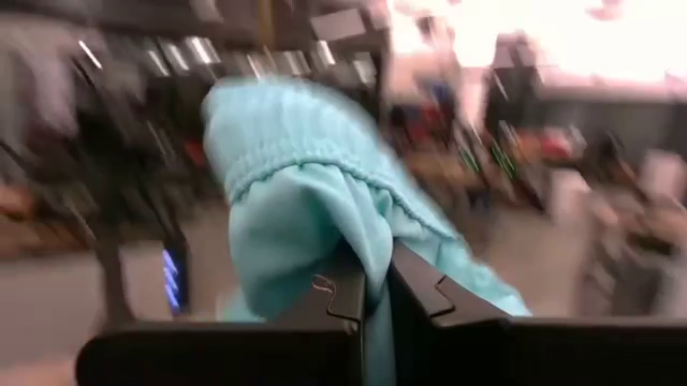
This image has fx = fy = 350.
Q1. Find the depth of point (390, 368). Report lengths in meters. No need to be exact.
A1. 0.08

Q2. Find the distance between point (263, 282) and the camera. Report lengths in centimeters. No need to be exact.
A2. 9

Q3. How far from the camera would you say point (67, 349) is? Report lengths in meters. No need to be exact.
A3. 1.46

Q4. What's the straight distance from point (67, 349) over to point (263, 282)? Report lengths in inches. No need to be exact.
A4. 74

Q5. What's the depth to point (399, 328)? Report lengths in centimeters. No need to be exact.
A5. 7

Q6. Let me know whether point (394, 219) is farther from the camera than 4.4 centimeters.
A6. Yep.

